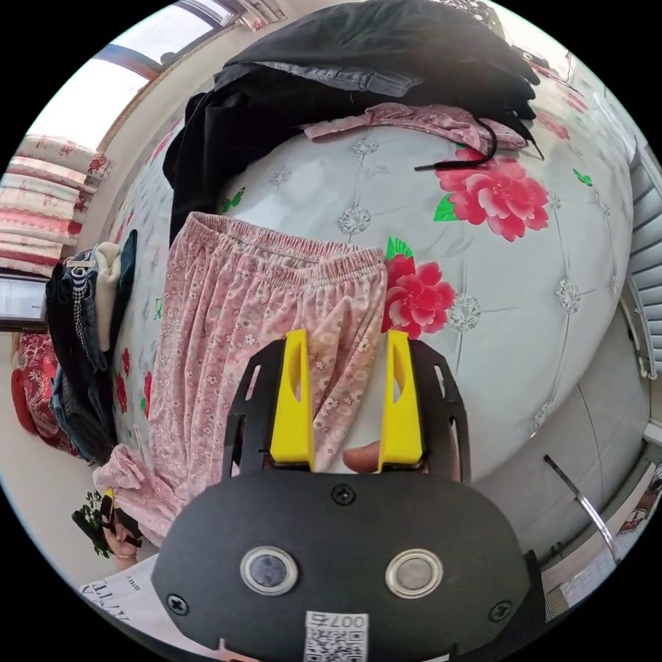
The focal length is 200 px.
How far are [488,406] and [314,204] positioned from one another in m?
0.398

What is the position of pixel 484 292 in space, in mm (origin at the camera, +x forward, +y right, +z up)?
(212, 195, 50)

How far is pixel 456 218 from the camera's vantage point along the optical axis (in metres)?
0.228

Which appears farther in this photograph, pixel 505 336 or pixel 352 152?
pixel 352 152

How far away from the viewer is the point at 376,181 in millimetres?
272

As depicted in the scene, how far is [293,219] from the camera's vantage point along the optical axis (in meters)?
0.320

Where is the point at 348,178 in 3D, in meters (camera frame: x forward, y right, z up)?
(0.289, 0.028, 0.259)

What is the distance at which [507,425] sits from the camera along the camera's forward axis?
18.6cm

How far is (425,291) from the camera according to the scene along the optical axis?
241mm

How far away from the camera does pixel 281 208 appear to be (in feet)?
1.088

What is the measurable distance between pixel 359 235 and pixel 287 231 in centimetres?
12.7

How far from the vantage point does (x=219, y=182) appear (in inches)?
14.27

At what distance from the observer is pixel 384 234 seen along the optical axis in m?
0.264

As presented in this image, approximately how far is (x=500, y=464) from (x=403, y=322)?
9.83 inches

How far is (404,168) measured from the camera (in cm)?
25.7

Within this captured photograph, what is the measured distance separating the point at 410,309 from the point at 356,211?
0.171 m

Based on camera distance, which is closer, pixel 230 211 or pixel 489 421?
pixel 489 421

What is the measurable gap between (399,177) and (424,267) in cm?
16.2

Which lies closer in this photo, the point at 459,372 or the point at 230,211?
the point at 459,372

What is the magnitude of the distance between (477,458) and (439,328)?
188mm

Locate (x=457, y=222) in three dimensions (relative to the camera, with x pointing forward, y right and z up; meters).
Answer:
(0.228, 0.175, 0.152)
